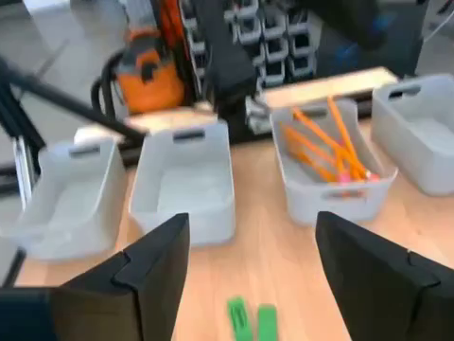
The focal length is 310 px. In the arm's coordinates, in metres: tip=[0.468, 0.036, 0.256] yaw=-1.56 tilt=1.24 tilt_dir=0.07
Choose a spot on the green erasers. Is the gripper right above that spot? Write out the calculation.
Green erasers: pixel (268, 325)
Where the gripper would land: below the image
Gap right in the image ≈ -0.007 m
Gap up in the image ≈ 0.076 m
Image right, in the arm's axes = (cos(yaw), sin(yaw)) = (cos(-1.56), sin(-1.56)) = (0.011, -1.000)
Image up, in the arm's axes = (-sin(yaw), cos(yaw)) = (1.000, 0.011)
Move = gap right * image right + gap up * image up = -0.007 * (0.011, -1.000) + 0.076 * (1.000, 0.011) = (0.076, 0.008) m
Target = tip + move = (0.468, 0.036) + (0.076, 0.008) = (0.544, 0.044) m
Length of the move = sqrt(0.076^2 + 0.008^2) = 0.076 m
Lined up (within 0.02 m)? 0.076 >= 0.02, so no
